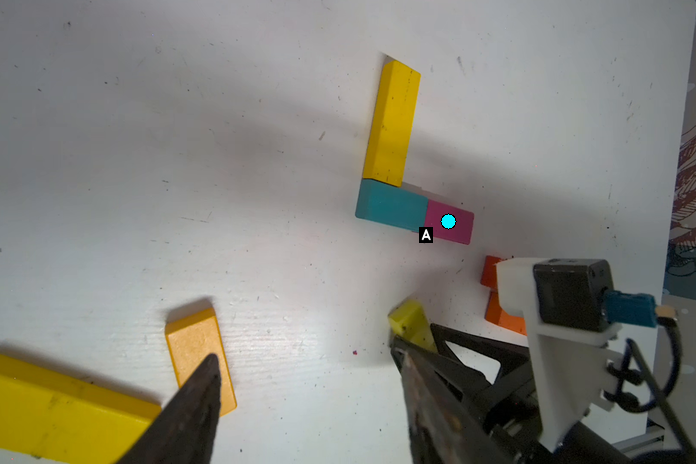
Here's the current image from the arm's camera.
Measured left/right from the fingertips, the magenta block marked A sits 12 cm to the right.
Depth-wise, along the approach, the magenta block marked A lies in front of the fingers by 15 cm.
